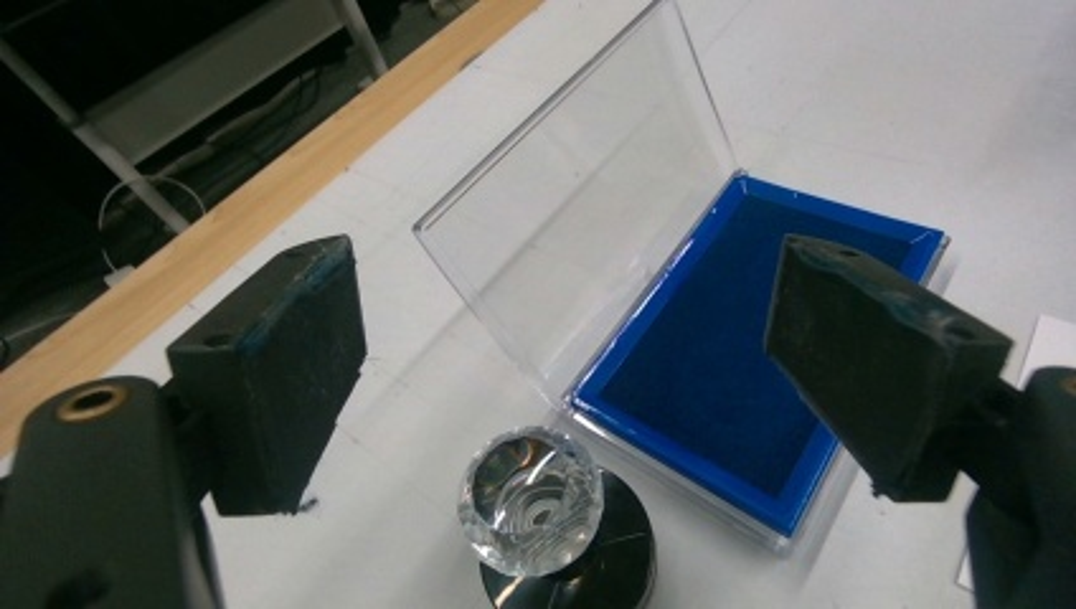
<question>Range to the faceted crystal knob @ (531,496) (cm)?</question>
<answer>Relative to the camera, the faceted crystal knob @ (531,496) sits at a depth of 12.5 centimetres.</answer>
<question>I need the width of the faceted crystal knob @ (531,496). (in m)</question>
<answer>The real width of the faceted crystal knob @ (531,496) is roughly 0.033 metres.</answer>
